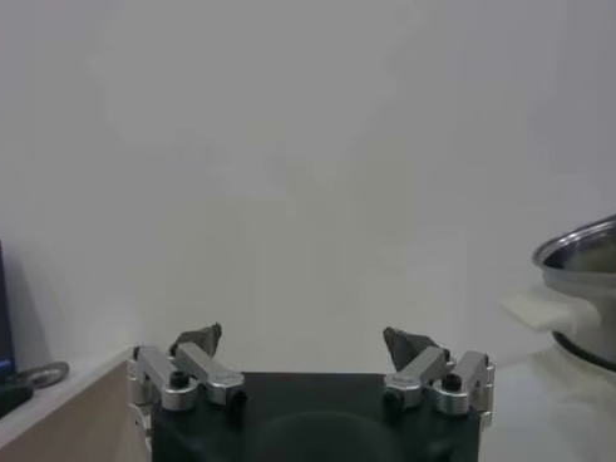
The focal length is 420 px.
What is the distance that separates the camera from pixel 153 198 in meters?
0.674

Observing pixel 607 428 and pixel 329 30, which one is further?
pixel 329 30

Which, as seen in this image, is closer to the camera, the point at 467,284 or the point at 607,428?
the point at 607,428

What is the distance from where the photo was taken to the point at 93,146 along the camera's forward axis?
68.1 centimetres

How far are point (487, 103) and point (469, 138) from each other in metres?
0.056

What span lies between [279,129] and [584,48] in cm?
45.3

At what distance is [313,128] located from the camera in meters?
0.647

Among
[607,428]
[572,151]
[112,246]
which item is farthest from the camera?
[112,246]

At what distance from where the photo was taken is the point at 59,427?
665mm

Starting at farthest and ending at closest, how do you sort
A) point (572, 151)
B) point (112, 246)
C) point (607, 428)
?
point (112, 246) > point (572, 151) > point (607, 428)

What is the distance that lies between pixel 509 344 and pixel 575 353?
316 millimetres

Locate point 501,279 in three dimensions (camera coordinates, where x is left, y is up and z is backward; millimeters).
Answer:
(-291, -73, -637)

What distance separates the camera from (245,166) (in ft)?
2.161

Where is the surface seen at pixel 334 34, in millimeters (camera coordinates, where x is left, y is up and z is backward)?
(-40, 299, -638)

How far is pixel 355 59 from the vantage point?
637 millimetres

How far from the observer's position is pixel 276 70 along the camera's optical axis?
0.648 metres

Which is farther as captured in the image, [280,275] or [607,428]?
[280,275]

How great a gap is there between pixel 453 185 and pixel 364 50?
243 mm

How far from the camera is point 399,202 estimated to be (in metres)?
0.641

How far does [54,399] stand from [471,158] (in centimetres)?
65.9

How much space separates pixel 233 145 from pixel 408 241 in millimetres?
313

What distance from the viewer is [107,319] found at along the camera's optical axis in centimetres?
69.0

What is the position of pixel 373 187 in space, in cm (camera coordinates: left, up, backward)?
(-9.9, 6.6, -64.3)
